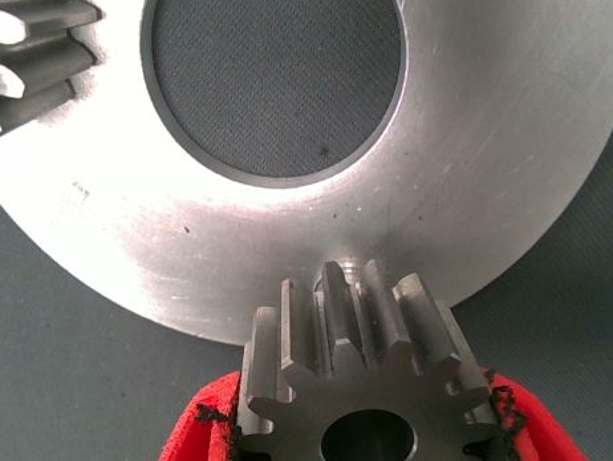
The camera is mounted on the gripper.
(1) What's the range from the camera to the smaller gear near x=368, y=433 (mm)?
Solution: 87mm.
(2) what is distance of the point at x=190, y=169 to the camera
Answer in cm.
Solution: 10.9cm.
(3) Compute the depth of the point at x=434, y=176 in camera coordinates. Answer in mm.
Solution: 108mm.
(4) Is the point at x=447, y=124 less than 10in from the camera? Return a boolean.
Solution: True
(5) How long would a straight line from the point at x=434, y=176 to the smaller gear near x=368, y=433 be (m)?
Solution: 0.054m.
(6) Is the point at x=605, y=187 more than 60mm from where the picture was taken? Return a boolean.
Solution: True
